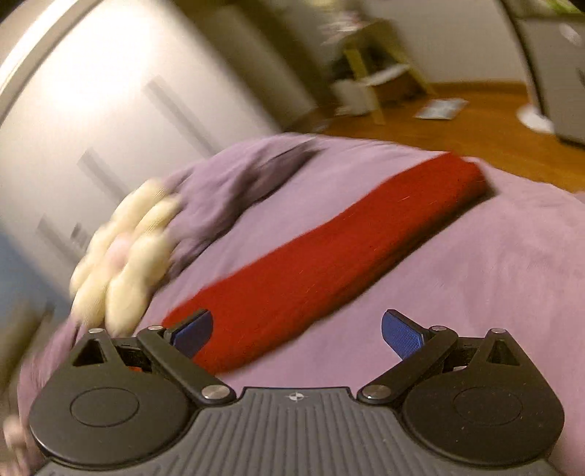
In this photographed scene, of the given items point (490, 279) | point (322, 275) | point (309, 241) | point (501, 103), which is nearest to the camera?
point (490, 279)

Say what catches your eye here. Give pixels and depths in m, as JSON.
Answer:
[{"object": "bed cover", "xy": [512, 275], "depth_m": 0.147}, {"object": "cushion", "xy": [125, 264], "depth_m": 0.686}]

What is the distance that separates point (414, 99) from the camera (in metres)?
1.710

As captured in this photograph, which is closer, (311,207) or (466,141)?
(311,207)

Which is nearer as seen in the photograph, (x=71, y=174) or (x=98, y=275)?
(x=98, y=275)

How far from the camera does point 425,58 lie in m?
1.352

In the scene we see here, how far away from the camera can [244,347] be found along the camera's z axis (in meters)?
0.268

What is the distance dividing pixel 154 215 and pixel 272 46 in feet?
10.923

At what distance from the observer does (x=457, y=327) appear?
155mm

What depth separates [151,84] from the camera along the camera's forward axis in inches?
60.99

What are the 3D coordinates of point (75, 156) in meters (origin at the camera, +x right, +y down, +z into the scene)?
(-1.766, -0.723, 1.553)

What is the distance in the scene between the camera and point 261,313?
291 millimetres

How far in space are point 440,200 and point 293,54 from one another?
337.9 centimetres

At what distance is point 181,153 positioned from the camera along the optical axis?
1844mm

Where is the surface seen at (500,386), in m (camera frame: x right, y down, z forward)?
(0.051, 0.035, 0.047)

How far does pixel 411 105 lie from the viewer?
5.527 ft

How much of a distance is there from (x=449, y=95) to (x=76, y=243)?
10.342 feet

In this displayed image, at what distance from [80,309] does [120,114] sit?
1.677 meters
